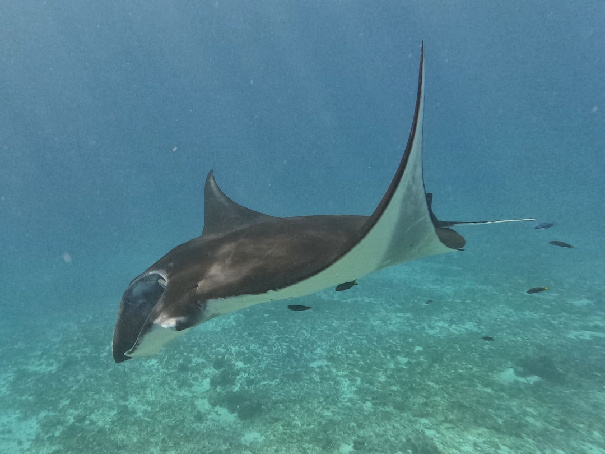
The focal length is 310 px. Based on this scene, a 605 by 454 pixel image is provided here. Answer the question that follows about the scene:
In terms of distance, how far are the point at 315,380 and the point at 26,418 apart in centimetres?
646

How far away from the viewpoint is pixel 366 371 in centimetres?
698

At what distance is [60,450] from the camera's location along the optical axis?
5.70m

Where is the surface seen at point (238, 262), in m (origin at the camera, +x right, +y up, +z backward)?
(-0.60, -0.33, -2.90)

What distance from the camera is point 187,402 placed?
6.54m

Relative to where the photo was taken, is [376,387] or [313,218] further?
[376,387]

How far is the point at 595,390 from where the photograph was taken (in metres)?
5.97

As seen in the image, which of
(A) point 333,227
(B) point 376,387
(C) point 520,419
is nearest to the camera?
(A) point 333,227

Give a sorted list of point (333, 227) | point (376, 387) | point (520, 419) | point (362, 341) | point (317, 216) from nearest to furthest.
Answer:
point (333, 227) < point (317, 216) < point (520, 419) < point (376, 387) < point (362, 341)

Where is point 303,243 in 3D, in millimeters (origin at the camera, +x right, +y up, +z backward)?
(8, -160, -2979)

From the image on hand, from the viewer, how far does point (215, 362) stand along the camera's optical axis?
306 inches

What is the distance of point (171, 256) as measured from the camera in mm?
3672

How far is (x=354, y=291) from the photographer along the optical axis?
11.5 m

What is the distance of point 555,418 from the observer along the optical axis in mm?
5348

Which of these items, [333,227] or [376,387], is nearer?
[333,227]

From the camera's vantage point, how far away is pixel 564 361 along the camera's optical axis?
6.97 meters

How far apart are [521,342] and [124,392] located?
383 inches

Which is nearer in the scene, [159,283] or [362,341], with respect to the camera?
[159,283]

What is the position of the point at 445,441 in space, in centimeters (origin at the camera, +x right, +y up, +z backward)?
(233, -349, -499)

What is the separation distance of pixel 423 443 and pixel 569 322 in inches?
263

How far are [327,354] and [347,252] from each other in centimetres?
623

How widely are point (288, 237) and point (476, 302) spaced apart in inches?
368

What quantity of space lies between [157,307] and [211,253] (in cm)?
80
